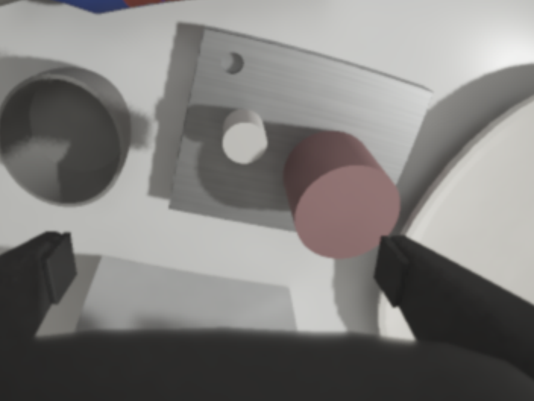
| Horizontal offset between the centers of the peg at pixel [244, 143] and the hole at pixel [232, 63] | 2.8 centimetres |
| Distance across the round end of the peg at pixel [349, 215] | 4.2 centimetres |
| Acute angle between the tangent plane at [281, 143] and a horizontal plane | 0 degrees |
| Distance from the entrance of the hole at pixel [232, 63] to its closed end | 0.4 centimetres |
